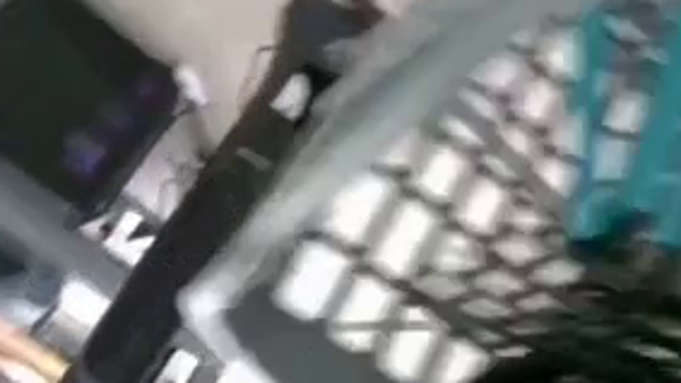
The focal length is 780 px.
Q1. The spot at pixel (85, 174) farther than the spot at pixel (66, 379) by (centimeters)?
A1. Depth difference is 62 cm.

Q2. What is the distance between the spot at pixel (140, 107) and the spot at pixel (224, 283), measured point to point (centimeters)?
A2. Somewhere around 204 cm.

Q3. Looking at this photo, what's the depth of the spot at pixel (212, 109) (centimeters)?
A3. The spot at pixel (212, 109) sits about 224 cm away.

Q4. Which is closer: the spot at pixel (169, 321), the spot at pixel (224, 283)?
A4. The nearer one is the spot at pixel (224, 283).

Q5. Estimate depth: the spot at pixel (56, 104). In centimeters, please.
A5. Looks like 199 cm.

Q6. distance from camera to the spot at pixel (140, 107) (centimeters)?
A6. The depth is 209 cm.

